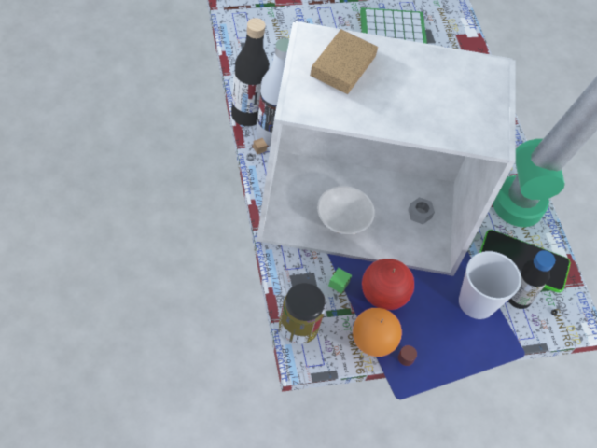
In terms of distance from the camera, does the spot at pixel x=111, y=431 exceed the bowl at x=345, y=210?
=> yes
In three-dimensional space, how far apart are the box at x=343, y=61 and the bowl at x=345, y=210 (cm)?
=> They're about 34 centimeters apart.
how far is it the bottle at x=533, y=279 to the spot at pixel x=30, y=47
(in cm)
=> 171 centimeters or so.
What's the z-distance of the bottle at x=533, y=279 from the camera (cm)?
=> That's 142 centimeters.
What distance is there between the spot at pixel x=111, y=431 and the spot at pixel x=402, y=170 (cm)?
=> They're about 90 centimeters apart.
